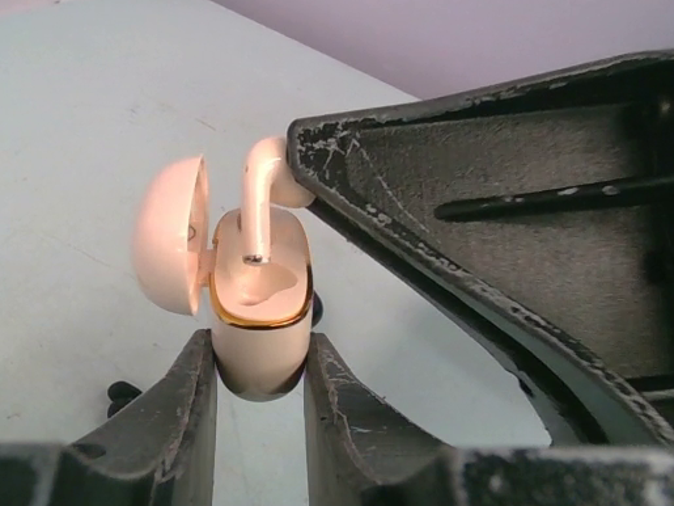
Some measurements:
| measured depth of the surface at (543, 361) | 11.6 centimetres |
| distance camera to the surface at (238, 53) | 67.6 centimetres |
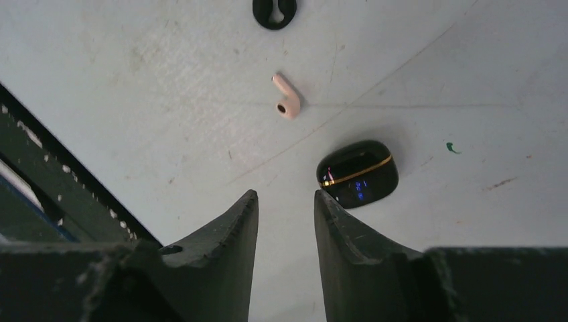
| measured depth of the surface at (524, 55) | 17.4 centimetres |
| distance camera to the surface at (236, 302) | 8.8 centimetres |
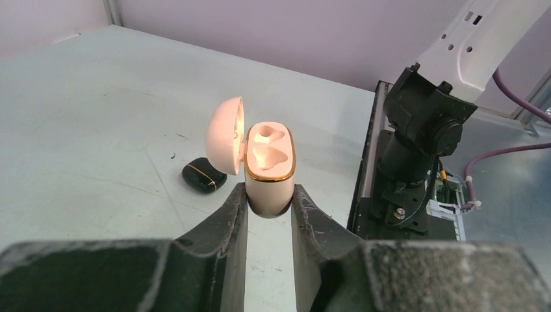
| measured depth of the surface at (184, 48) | 67.6 centimetres |
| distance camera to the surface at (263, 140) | 14.2 centimetres |
